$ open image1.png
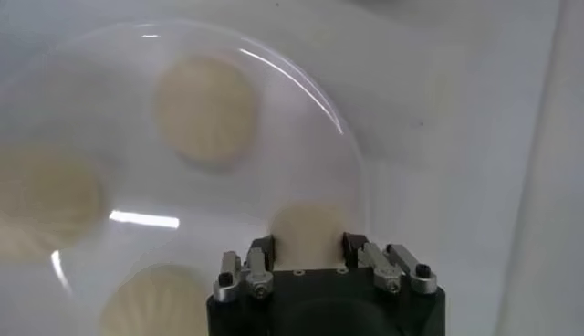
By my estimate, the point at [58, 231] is 24.1 cm from the camera.
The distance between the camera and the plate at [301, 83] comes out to 26.7 cm.
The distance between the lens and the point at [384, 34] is 29.4 cm.
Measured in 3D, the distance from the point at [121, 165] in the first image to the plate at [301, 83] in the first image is 17.0 cm.
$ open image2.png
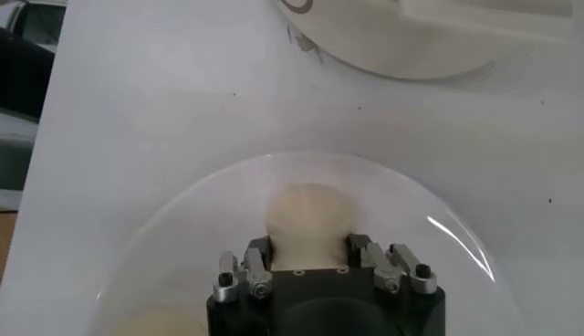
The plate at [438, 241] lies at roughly 24.0 cm from the camera.
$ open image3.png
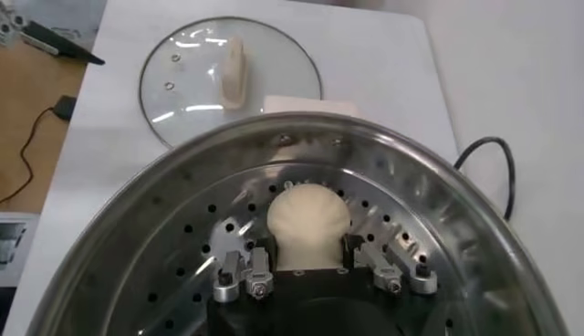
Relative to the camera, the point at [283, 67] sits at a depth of 49.3 cm.
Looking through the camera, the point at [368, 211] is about 27.2 cm away.
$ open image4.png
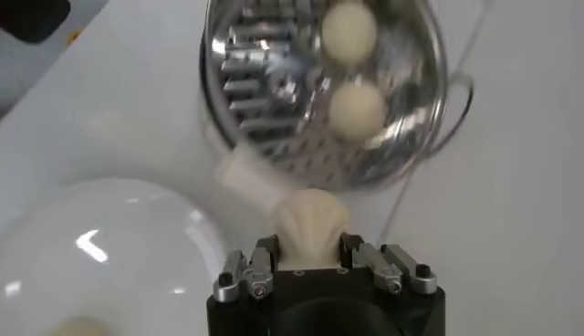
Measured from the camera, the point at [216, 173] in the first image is 26.0 cm away.
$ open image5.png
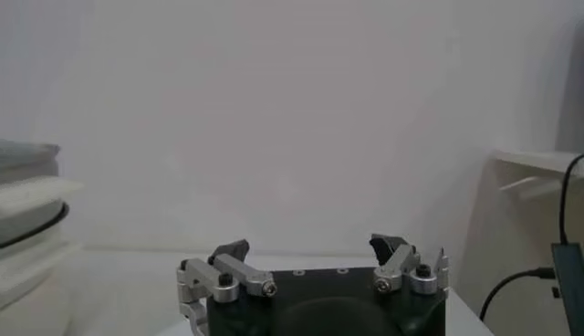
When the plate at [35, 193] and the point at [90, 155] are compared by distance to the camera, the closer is the plate at [35, 193].
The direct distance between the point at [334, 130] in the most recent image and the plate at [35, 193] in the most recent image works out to 42.2 cm.
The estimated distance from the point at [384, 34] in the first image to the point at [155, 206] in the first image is 26.7 cm.
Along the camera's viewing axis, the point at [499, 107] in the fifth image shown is 52.8 cm out.
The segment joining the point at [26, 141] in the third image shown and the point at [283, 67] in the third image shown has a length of 123.9 cm.
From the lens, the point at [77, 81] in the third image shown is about 128.4 cm away.
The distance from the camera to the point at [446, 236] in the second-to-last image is 60.2 cm.
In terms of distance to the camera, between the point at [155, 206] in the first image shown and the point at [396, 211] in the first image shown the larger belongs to the point at [396, 211] in the first image shown.
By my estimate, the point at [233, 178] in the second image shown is 23.4 cm from the camera.
